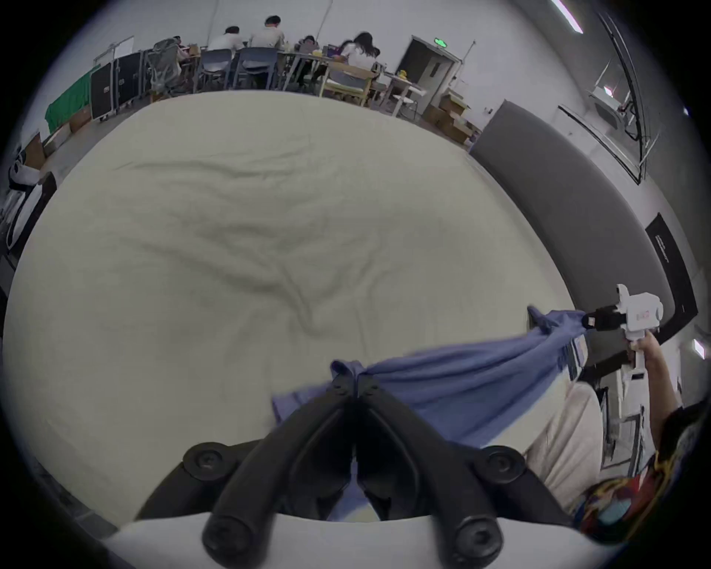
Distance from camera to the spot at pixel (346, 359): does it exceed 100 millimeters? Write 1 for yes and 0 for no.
1

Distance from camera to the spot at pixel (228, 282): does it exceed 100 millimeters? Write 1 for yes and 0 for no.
1

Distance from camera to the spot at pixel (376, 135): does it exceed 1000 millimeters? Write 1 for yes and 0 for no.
0

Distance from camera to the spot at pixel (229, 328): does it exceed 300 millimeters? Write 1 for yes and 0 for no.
0

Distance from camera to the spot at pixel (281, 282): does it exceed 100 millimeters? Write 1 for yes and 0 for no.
1

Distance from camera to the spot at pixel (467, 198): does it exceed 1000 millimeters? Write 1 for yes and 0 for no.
0

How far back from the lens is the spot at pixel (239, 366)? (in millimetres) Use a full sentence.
The spot at pixel (239, 366) is at a depth of 173 millimeters.

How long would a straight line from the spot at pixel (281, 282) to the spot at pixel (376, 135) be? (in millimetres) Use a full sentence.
The estimated distance from the spot at pixel (376, 135) to the spot at pixel (281, 282) is 632 millimeters.

